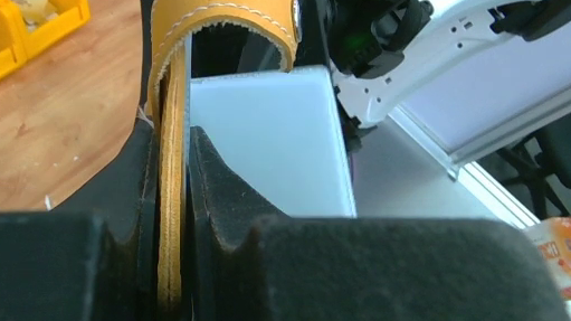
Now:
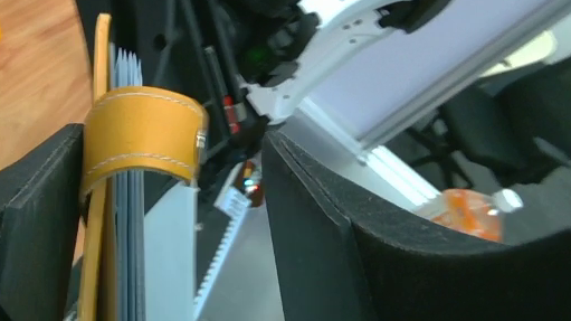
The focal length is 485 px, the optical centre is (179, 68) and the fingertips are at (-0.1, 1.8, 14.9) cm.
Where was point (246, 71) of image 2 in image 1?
[341, 59]
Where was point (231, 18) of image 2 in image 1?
out of view
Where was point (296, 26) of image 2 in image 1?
[404, 13]
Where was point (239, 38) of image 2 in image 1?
[336, 22]
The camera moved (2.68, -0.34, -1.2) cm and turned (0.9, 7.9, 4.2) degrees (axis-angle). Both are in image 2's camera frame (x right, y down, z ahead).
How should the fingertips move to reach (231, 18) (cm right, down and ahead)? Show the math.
Match in image 1: out of view, so can't triangulate
Estimated depth ≈ 31.7 cm
Right of the camera = (x − centre x) × depth / focal length = (231 − 179) × 31.7 / 485 = 3.4 cm
Down from the camera = (y − centre y) × depth / focal length = (18 − 68) × 31.7 / 485 = -3.3 cm
Offset = (right, down, depth) − fingertips = (3.4, -3.3, 31.7) − (-0.1, 1.8, 14.9) = (3.5, -5.1, 16.8) cm
Would the fingertips close on that exact spot? no
